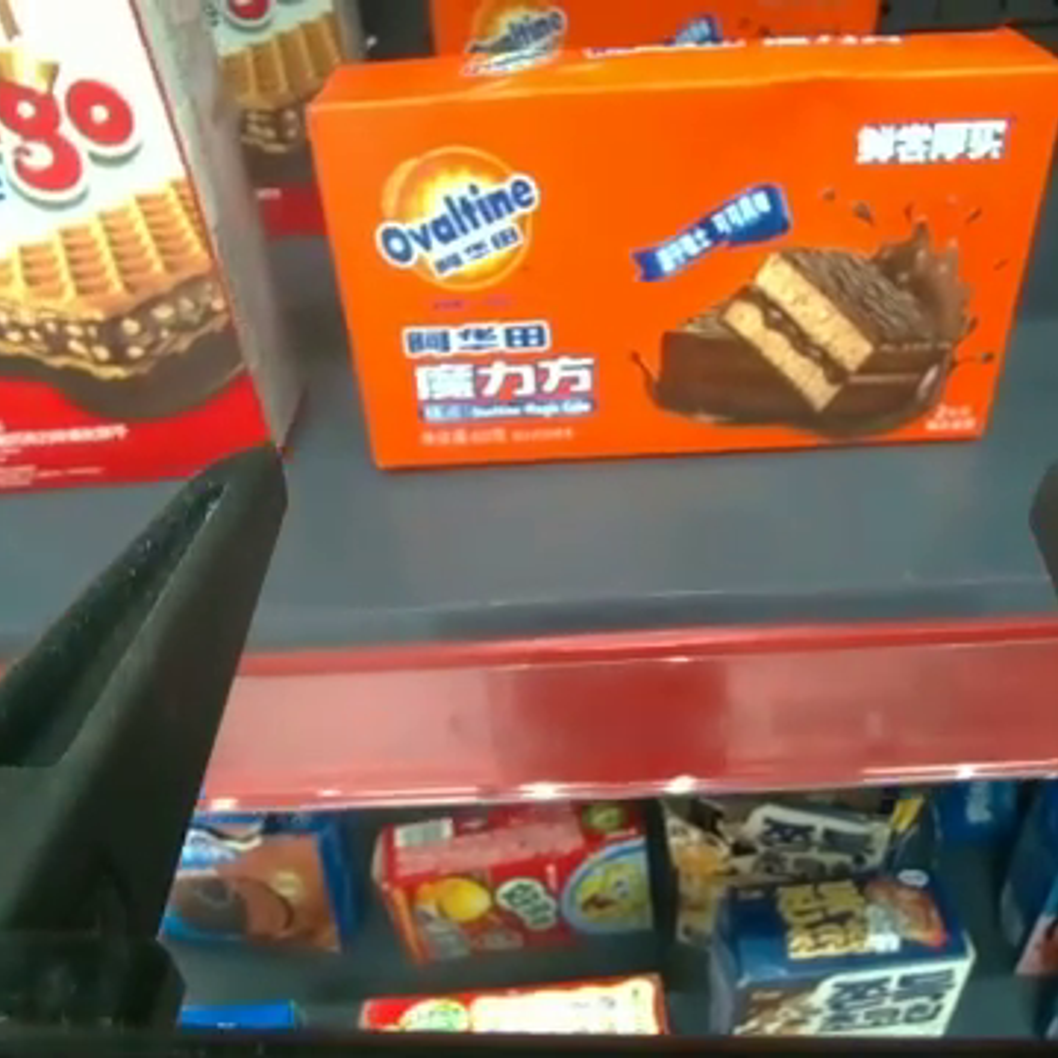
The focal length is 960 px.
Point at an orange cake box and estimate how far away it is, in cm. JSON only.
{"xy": [683, 245], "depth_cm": 23.7}
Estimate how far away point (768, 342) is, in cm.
25.3
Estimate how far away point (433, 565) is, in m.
0.243
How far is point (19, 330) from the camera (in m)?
0.242
